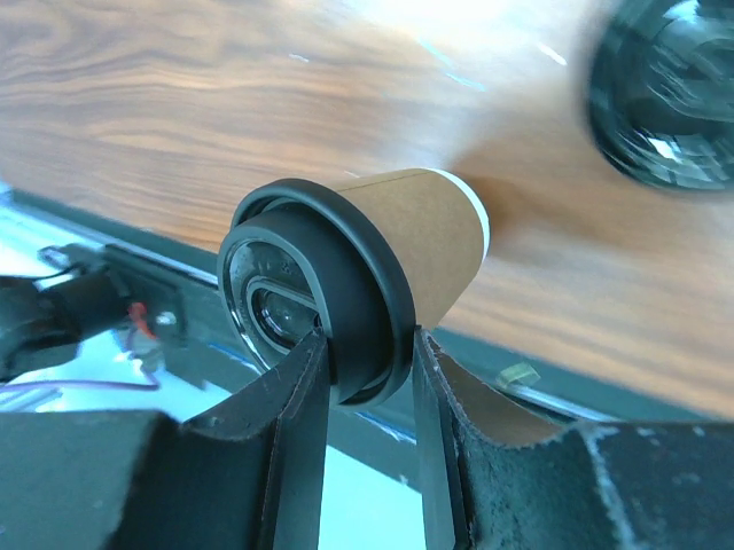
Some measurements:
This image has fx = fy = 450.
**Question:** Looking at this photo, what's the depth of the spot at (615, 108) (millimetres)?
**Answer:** That's 174 millimetres.

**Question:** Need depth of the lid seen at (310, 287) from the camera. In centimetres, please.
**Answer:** About 13.4 centimetres from the camera.

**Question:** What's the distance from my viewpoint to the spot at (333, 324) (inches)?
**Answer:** It's roughly 5.1 inches from the lens.

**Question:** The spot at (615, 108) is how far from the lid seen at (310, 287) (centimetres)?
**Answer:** Roughly 13.8 centimetres in a straight line.

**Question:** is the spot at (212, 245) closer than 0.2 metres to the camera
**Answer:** no

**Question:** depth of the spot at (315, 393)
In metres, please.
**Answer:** Around 0.091 metres.

